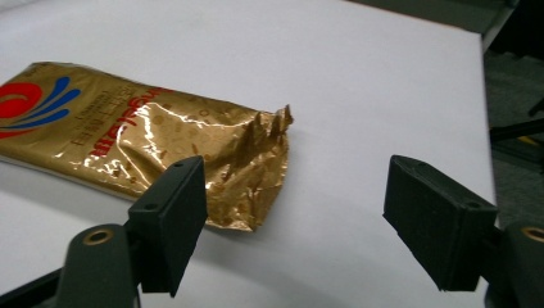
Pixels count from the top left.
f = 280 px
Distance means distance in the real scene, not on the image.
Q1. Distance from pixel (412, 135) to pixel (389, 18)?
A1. Estimated: 22.6 cm.

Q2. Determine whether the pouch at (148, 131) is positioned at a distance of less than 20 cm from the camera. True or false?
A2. True.

